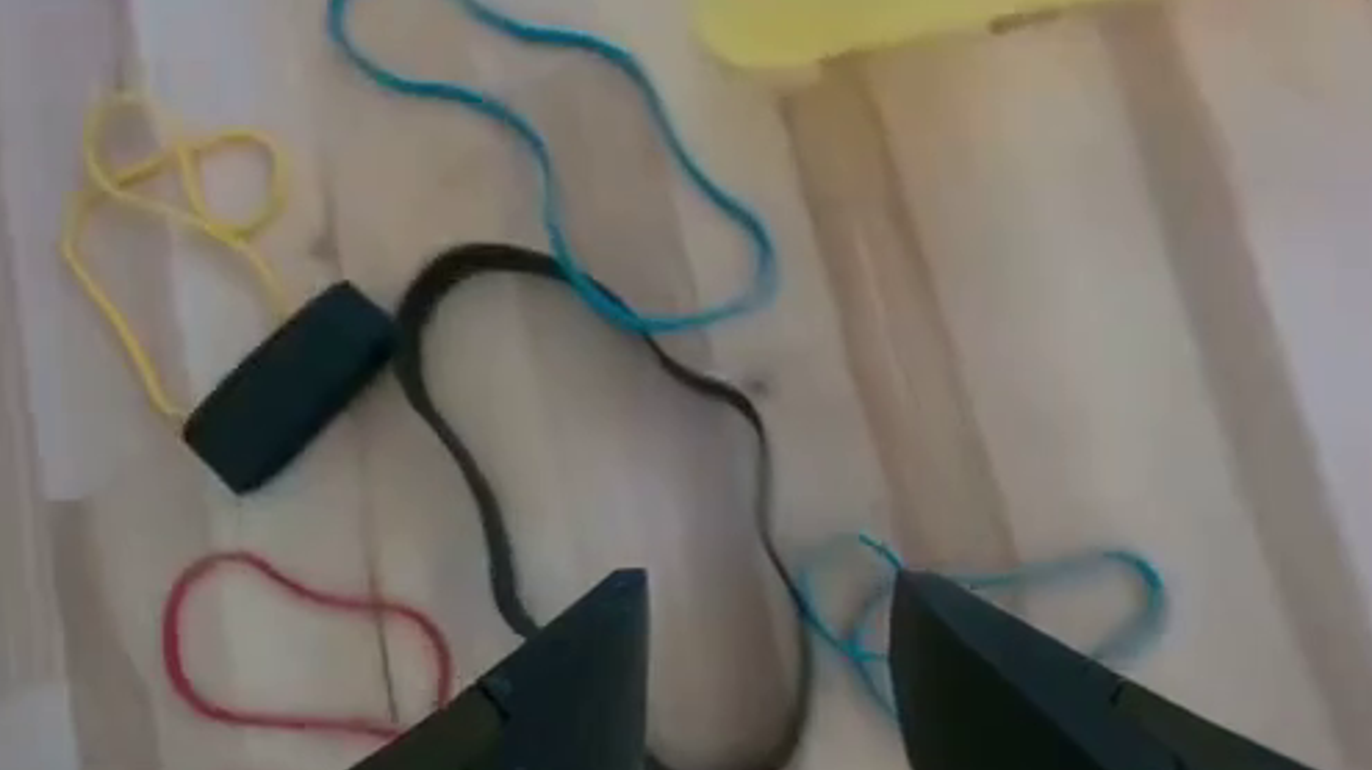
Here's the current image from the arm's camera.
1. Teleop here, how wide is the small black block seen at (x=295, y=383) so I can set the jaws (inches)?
Probably around 0.9 in.
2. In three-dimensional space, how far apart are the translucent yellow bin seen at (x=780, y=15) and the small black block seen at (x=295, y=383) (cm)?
Approximately 15.1 cm.
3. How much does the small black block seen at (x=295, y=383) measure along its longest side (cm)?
Maybe 5.4 cm.
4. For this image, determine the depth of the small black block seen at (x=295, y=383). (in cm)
Roughly 21.4 cm.
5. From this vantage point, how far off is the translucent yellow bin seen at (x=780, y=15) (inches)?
9.0 in or so.
